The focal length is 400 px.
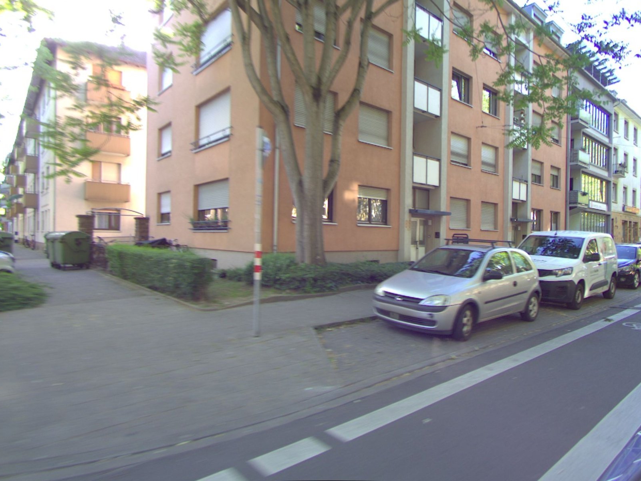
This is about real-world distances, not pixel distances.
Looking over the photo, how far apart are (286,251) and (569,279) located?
7454 millimetres

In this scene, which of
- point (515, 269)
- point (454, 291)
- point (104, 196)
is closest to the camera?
point (454, 291)

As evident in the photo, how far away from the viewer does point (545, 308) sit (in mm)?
8786

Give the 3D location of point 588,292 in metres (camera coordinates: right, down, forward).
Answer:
(6.44, 1.19, 9.39)

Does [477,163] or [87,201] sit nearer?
[477,163]

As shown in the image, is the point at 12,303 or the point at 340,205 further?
the point at 340,205

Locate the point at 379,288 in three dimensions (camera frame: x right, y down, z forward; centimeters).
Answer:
(102, 80, 690)

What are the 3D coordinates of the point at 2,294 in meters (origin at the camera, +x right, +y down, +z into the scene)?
(-6.36, 1.03, 8.13)

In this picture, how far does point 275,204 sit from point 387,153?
552cm

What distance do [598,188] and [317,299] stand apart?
32.2 m

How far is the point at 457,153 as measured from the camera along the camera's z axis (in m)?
18.4

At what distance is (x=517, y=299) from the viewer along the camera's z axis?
23.3 ft

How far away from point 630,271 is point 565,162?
16258 mm

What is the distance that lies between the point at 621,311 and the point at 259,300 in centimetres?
789

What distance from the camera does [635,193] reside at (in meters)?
38.9

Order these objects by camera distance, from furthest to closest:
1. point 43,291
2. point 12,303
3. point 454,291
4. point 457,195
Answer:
point 457,195, point 43,291, point 12,303, point 454,291

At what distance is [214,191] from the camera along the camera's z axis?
1412cm

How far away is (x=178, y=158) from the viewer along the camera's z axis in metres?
16.4

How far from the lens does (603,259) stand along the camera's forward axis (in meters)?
9.96

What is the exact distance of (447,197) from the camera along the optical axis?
56.9 ft

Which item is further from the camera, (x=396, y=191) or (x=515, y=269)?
(x=396, y=191)

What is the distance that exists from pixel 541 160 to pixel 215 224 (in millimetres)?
20985

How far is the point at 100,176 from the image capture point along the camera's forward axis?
24723 millimetres
